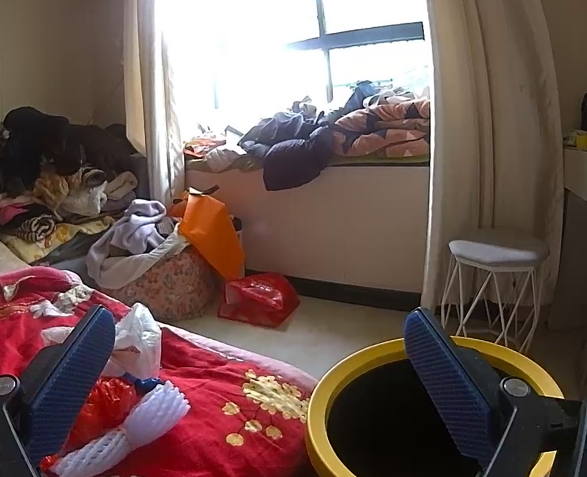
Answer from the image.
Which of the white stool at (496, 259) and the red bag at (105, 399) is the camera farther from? The white stool.
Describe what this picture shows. A robot gripper is in a cluttered, sunlit bedroom with clothes piled by the window, a bed with a red cover, and a dark bin with a yellow rim.
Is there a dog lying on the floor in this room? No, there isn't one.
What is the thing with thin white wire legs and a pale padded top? It is a small stool.
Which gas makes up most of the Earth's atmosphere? Nitrogen.
